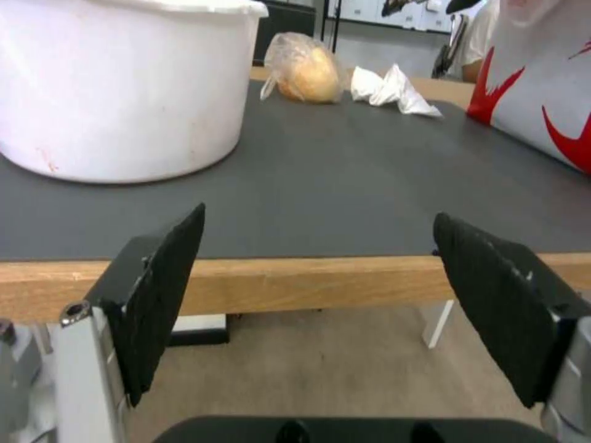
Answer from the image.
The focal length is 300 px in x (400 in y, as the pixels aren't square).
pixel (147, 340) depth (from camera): 0.08 m.
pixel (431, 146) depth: 0.35 m.
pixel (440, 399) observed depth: 1.03 m.
